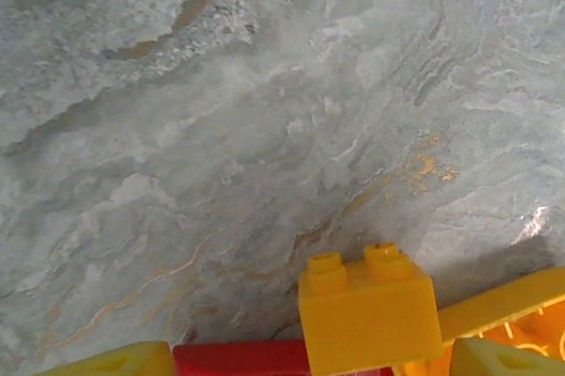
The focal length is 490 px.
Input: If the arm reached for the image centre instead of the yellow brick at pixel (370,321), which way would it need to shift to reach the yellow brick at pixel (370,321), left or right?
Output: right
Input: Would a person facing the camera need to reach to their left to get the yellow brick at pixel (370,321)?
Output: yes
